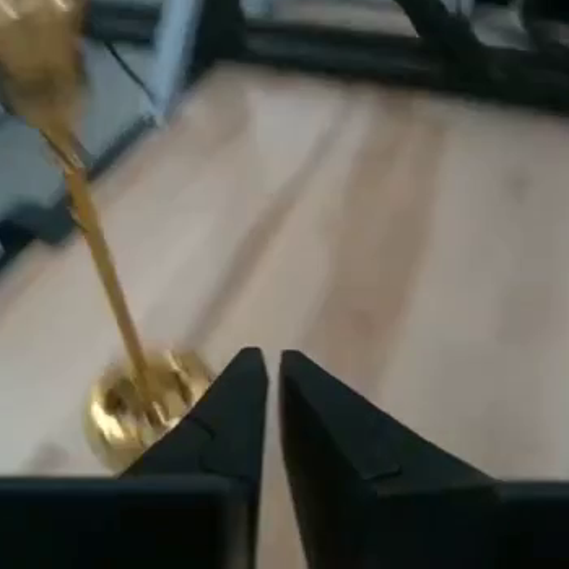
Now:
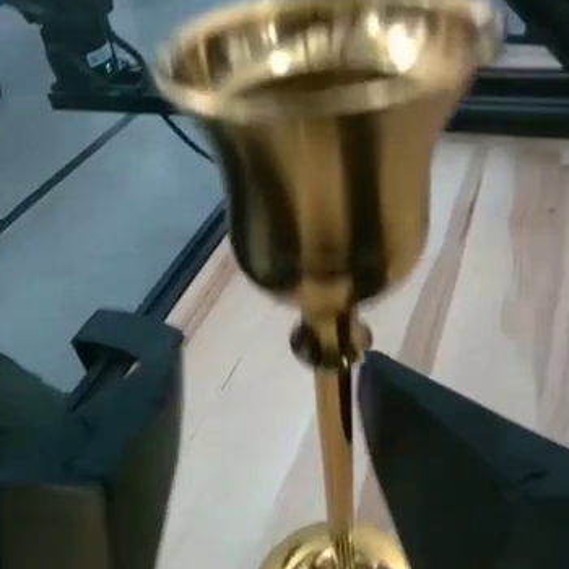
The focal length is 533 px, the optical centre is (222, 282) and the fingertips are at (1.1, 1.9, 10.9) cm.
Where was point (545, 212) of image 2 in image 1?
[385, 153]
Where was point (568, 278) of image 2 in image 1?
[382, 201]
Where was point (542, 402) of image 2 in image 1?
[329, 280]
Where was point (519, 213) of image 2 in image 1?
[365, 152]
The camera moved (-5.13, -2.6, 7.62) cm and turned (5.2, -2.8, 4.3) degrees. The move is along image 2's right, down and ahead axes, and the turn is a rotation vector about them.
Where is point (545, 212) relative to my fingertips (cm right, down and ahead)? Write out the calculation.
Match in image 1: (385, 153)
Lens distortion: small
With the camera's turn undone = (385, 153) rotated by (-5.2, 2.8, -4.3) degrees = (402, 189)
Shift in x = 402 - 545 = -143 px
Pixels from centre = 402 - 222 = 180 px
Depth = (focal length * move right - pixels from centre * move ahead) / shift = (533 * (-5.13) - 180 * 7.62) / (-143) = (-2734.29 - 1371.6) / (-143) = -4105.89 / (-143) = 28.7 cm
Right of the camera = (x - centre x) * depth / focal length = (545 - 222) * 28.7 / 533 = 17.4 cm
Down from the camera = (y - centre y) * depth / focal length = (212 - 282) * 28.7 / 533 = -3.8 cm
From the fingertips = (right, down, depth) - fingertips = (17.4, -3.8, 28.7) - (1.1, 1.9, 10.9) = (16.3, -5.7, 17.8) cm
Is that point where the fingertips would close? no
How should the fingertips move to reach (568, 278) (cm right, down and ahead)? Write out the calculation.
Match in image 1: (382, 201)
Lens distortion: small
With the camera's turn undone = (382, 201) rotated by (-5.2, 2.8, -4.3) degrees = (404, 236)
Shift in x = 404 - 568 = -164 px
Pixels from centre = 404 - 222 = 182 px
Depth = (focal length * move right - pixels from centre * move ahead) / shift = (533 * (-5.13) - 182 * 7.62) / (-164) = (-2734.29 - 1386.84) / (-164) = -4121.13 / (-164) = 25.1 cm
Right of the camera = (x - centre x) * depth / focal length = (568 - 222) * 25.1 / 533 = 16.3 cm
Down from the camera = (y - centre y) * depth / focal length = (278 - 282) * 25.1 / 533 = -0.2 cm
From the fingertips = (right, down, depth) - fingertips = (16.3, -0.2, 25.1) - (1.1, 1.9, 10.9) = (15.2, -2.1, 14.2) cm
Is that point where the fingertips would close? no
